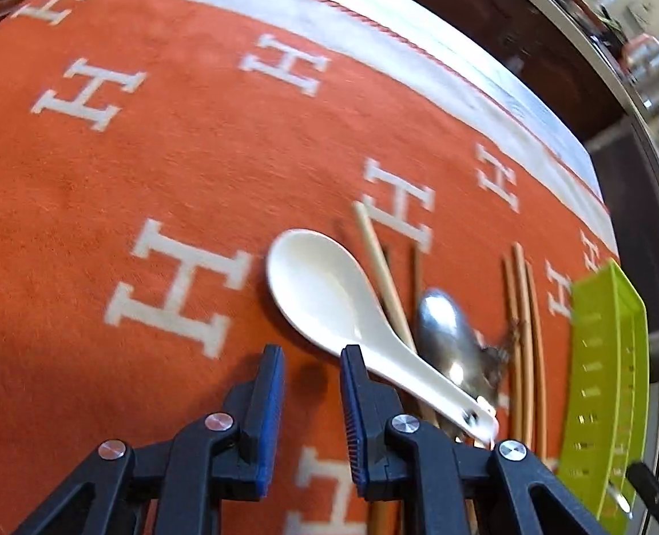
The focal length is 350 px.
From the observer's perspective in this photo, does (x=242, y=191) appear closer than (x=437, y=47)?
Yes

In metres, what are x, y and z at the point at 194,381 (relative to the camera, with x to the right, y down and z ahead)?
(-0.049, 0.042, 0.117)

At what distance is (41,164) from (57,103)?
36 millimetres

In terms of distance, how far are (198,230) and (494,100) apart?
1.022 feet

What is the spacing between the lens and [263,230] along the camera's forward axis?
147 millimetres

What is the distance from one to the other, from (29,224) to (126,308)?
57mm

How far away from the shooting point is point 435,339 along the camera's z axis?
0.16 m

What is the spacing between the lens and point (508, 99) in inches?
12.87

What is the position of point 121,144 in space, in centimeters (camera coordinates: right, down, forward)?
(-9.1, -5.5, 12.9)

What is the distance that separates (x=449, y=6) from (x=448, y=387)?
2.594 ft

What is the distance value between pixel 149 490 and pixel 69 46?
21.4cm

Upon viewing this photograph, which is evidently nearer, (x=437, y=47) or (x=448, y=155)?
(x=448, y=155)

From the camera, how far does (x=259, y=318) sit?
0.14 m

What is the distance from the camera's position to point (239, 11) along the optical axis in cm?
18.7

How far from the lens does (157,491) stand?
6.3cm

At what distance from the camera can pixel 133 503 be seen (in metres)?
0.06

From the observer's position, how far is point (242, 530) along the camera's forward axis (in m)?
0.10

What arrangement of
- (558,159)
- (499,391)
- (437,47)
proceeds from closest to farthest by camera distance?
(499,391) → (437,47) → (558,159)

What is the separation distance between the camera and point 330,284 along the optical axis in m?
0.14

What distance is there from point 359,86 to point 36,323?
218 millimetres

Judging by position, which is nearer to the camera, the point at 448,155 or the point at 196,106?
the point at 196,106

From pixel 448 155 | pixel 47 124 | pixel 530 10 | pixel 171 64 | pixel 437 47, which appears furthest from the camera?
pixel 530 10

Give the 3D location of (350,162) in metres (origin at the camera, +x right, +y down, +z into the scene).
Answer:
(0.012, -0.055, 0.181)
